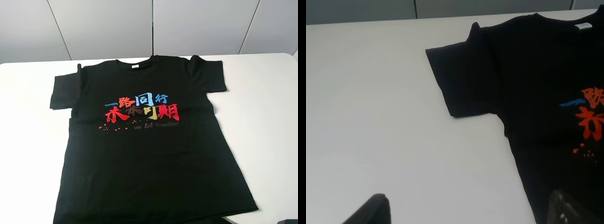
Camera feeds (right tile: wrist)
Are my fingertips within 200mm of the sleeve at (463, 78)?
No.
